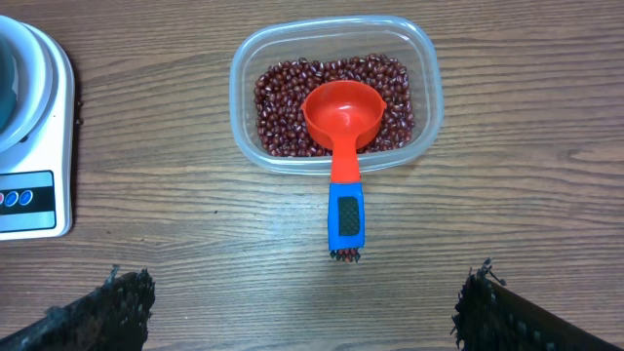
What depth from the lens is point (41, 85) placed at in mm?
293

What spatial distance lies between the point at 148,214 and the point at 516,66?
38.5 centimetres

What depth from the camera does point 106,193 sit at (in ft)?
1.026

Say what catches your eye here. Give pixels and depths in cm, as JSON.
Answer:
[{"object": "blue handle", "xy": [346, 216], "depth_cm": 20.0}]

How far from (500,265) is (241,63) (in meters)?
0.280

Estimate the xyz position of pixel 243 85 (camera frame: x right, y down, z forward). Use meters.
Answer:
(-0.052, -0.069, 0.247)

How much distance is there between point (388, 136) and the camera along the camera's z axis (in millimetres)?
270

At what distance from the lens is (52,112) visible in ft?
0.997

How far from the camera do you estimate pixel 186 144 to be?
31.5 centimetres

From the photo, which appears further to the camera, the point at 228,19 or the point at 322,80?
the point at 228,19

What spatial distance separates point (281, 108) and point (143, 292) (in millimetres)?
214

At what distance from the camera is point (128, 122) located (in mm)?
323

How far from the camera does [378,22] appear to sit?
241mm

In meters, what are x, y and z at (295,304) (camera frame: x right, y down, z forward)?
(-0.012, 0.118, 0.285)

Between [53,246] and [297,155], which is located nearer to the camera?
[297,155]

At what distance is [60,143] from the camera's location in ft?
0.987

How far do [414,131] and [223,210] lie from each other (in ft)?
0.615
